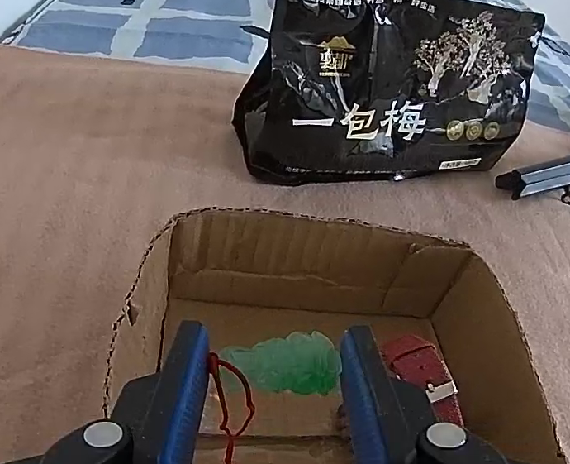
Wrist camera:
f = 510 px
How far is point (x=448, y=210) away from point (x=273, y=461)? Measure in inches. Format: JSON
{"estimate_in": 9.8}
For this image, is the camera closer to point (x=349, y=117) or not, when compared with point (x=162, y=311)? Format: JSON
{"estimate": false}
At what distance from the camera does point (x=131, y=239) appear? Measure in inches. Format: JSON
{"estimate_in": 11.7}
